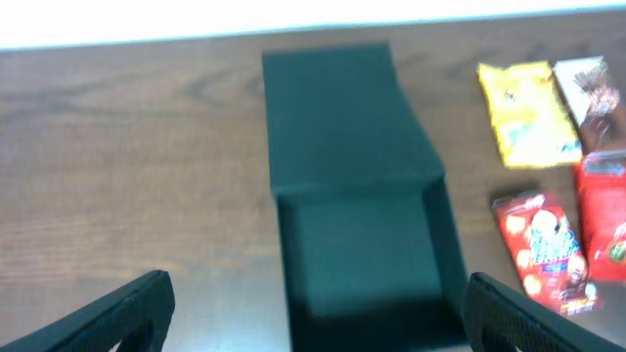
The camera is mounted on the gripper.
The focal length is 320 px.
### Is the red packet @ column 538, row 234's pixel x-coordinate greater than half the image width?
Yes.

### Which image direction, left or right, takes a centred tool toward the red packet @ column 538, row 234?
Right.

